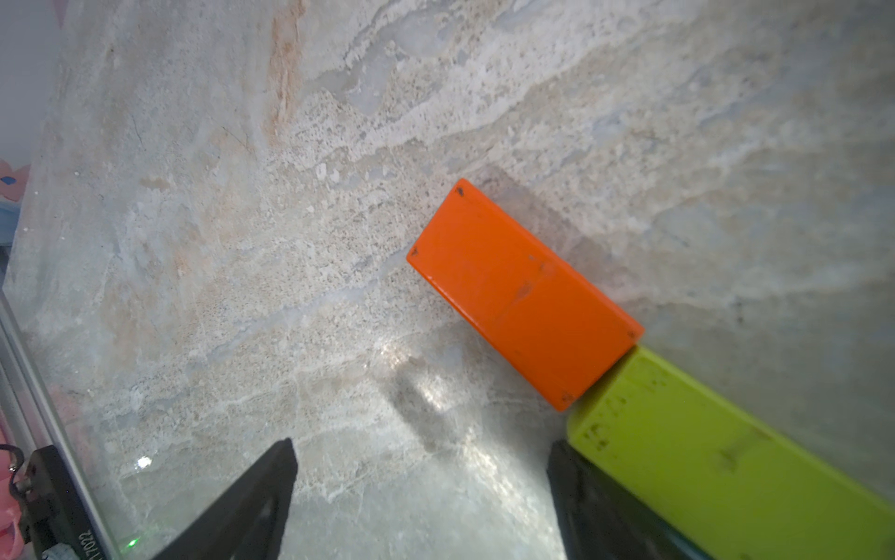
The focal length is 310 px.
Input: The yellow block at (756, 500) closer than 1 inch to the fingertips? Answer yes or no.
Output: No
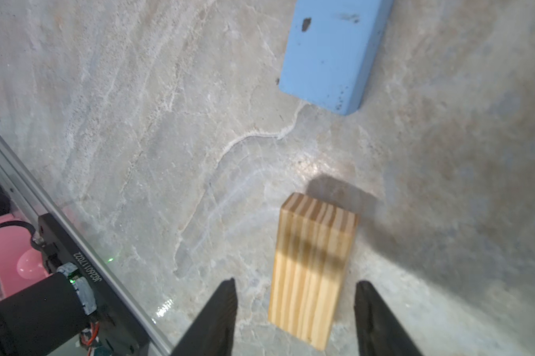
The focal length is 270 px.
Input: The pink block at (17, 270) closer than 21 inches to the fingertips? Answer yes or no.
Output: Yes
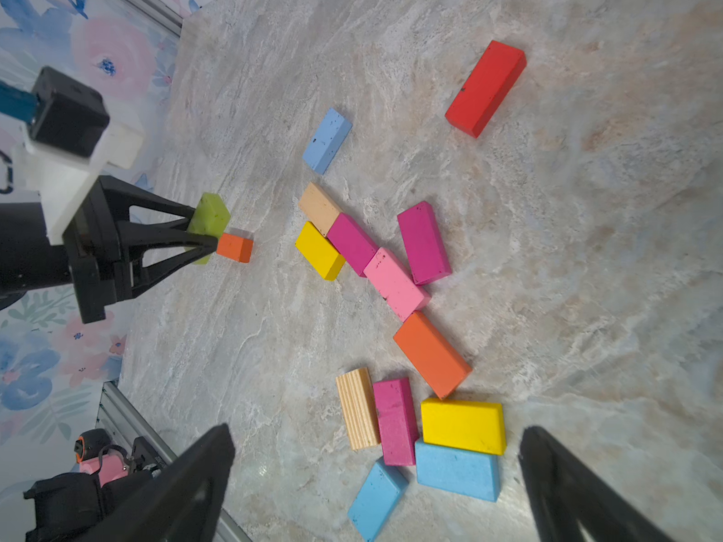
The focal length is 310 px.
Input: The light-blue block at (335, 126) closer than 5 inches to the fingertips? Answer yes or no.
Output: No
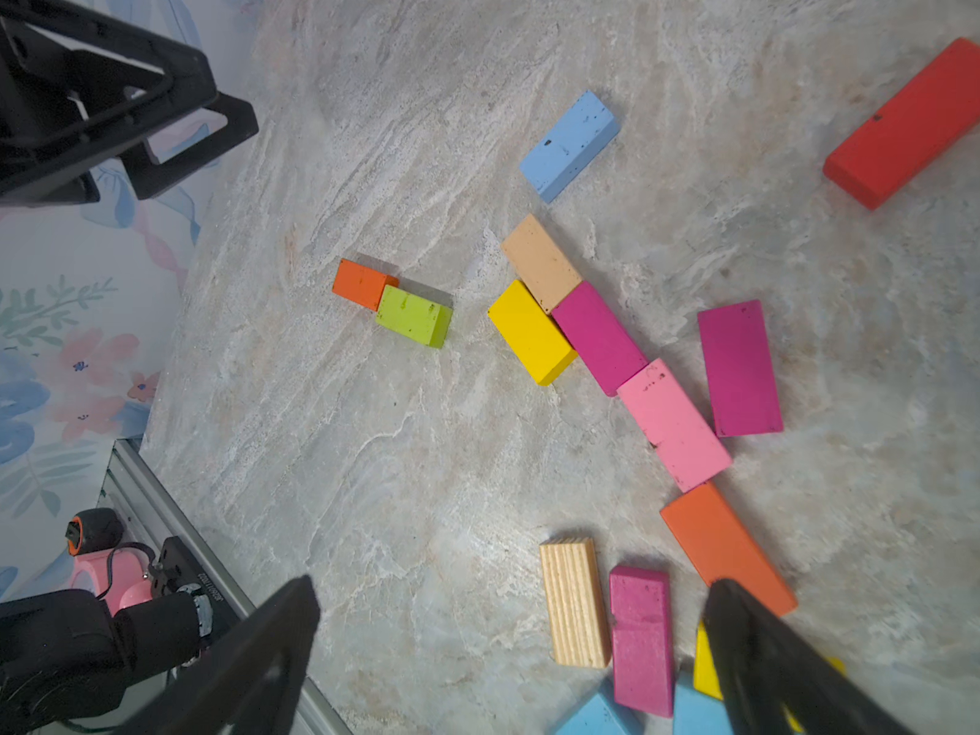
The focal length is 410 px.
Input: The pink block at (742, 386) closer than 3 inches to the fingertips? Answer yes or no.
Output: No
